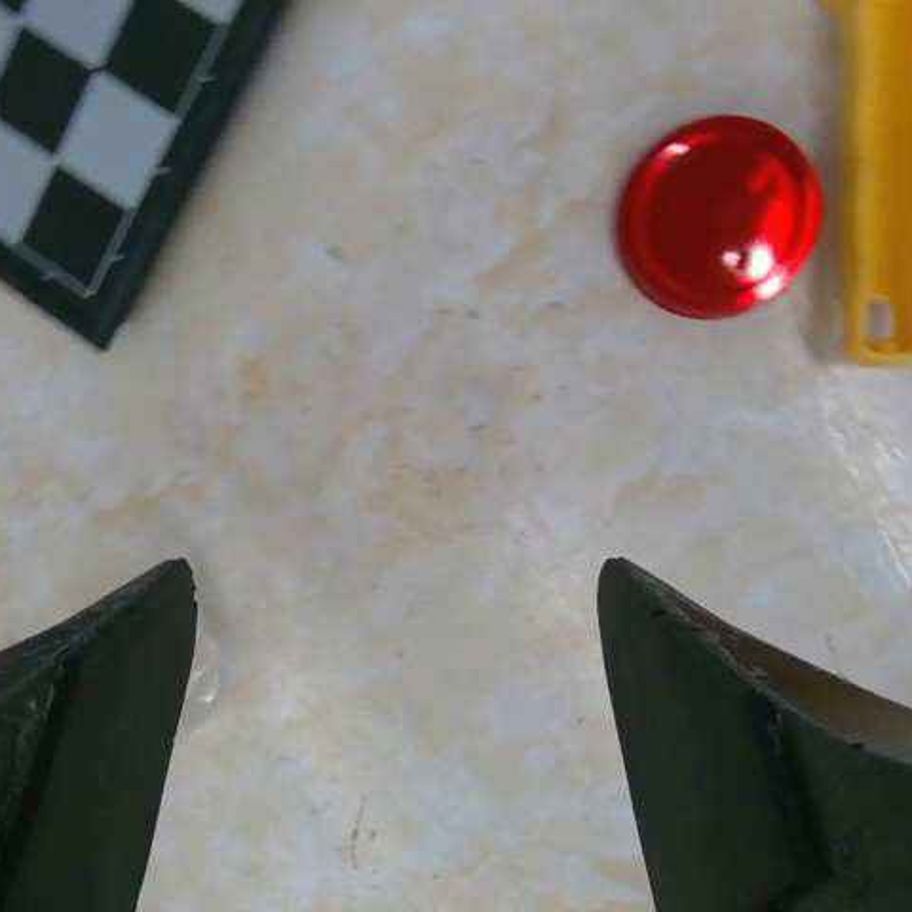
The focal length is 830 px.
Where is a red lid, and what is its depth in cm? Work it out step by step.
Position in the image: (722, 190)
Edges: (652, 151), (786, 285)
Size in the image = sqrt((786 - 652)^2 + (285 - 151)^2) = 190 px
Physical size ≈ 6.1 cm
Depth = focal length * physical size / size in the image = 830 * 6.1 / 190 = 26.6 cm
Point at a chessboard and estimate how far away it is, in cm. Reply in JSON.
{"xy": [23, 114], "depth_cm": 30.1}
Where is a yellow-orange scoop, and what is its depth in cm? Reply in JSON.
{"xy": [890, 99], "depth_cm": 23.8}
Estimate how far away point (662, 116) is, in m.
0.273
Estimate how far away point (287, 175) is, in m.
0.304
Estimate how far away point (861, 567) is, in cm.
27.8
